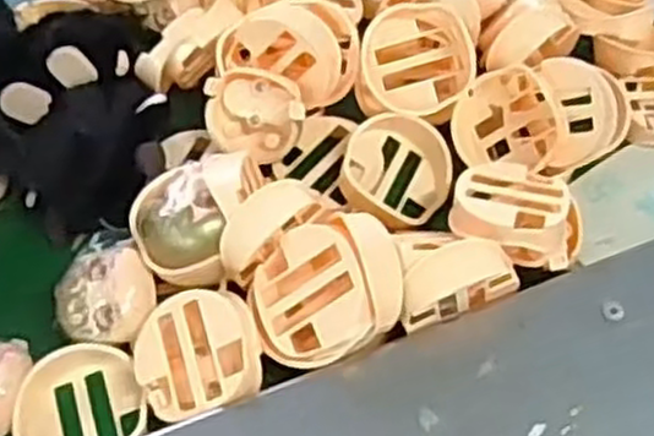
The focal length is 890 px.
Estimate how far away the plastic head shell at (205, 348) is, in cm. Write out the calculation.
Opposite edges: (190, 289), (190, 418)
Physical span ≈ 5.7 cm
Span in pixels = 418 − 289 = 129 px
Distance from the camera = focal length × physical span ÷ span in pixels = 890 × 5.7 ÷ 129 = 39.3 cm
